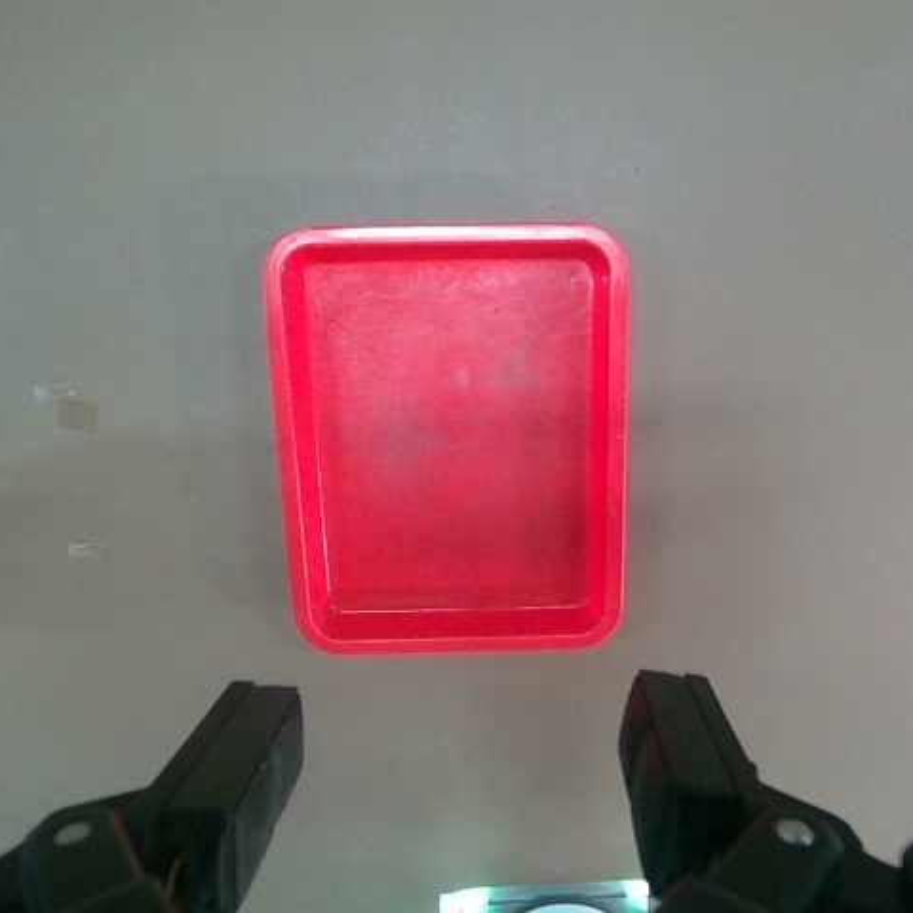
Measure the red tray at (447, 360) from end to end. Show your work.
Actual size ≈ 33.1 cm
Endpoints: (446, 226), (453, 648)
Size in pixels = √((453 - 446)² + (648 - 226)²) = 422 px
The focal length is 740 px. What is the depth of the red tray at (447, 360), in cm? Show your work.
Distance from the camera = focal length × actual size / size in pixels = 740 × 33.1 / 422 = 58.0 cm
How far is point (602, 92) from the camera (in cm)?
53.1
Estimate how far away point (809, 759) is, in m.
0.67
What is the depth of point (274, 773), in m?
0.18
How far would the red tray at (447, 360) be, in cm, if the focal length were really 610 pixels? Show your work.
Distance from the camera = focal length × actual size / size in pixels = 610 × 33.1 / 422 = 47.8 cm
